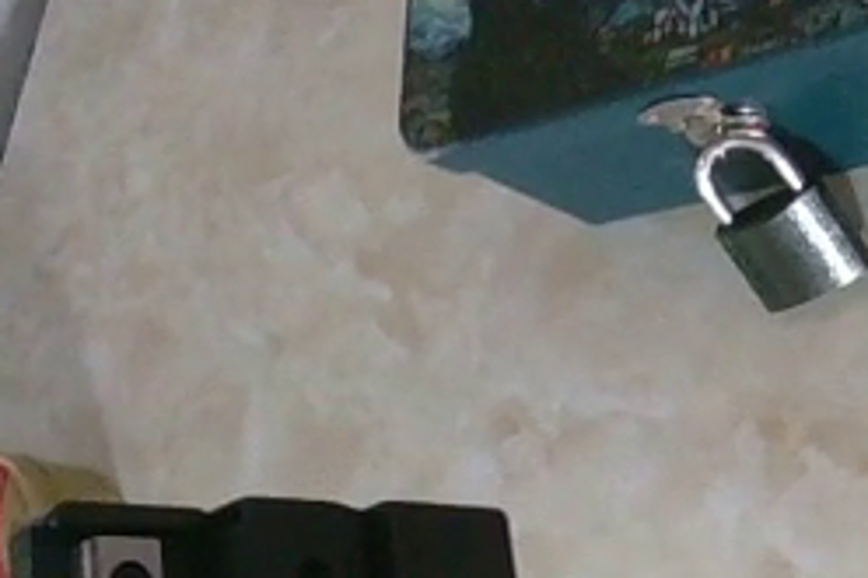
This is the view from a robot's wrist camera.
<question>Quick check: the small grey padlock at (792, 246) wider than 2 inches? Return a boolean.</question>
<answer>false</answer>
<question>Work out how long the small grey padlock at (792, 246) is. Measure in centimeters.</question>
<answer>5.0 centimeters</answer>
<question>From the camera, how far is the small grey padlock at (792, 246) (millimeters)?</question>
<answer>356 millimeters</answer>
